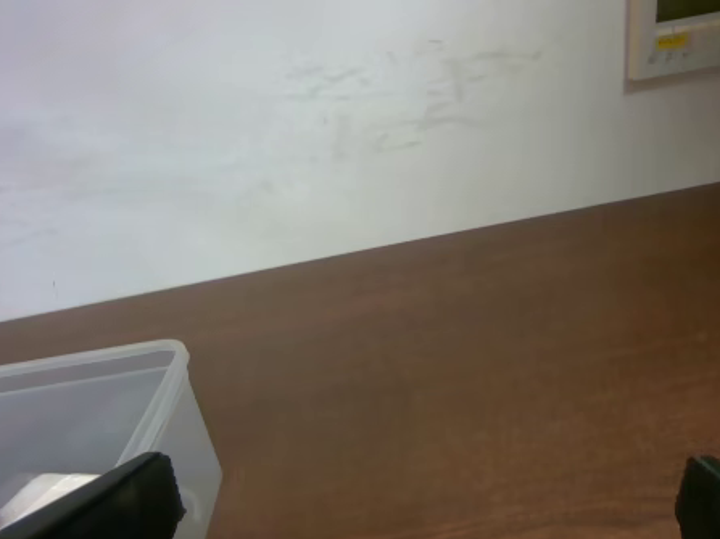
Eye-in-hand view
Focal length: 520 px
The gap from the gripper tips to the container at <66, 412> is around 30.3 cm.
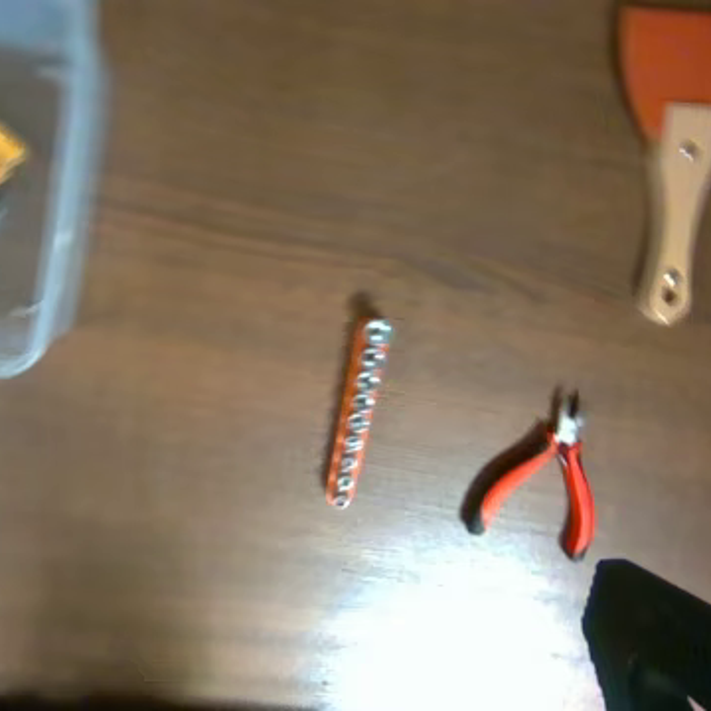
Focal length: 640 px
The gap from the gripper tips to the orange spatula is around 44.0 cm.
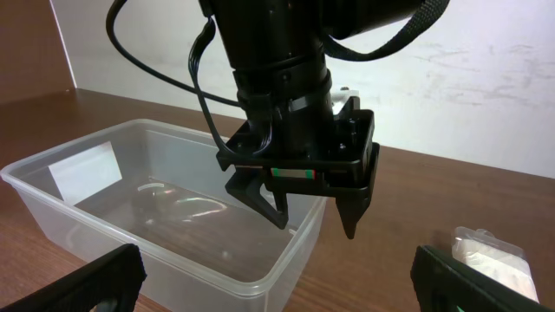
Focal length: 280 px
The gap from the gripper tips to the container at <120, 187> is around 40.3 cm.
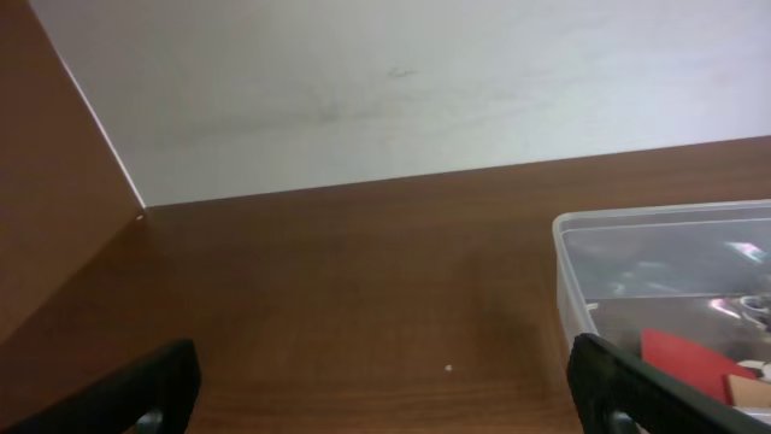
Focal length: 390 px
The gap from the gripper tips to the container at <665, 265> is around 36.8 cm.
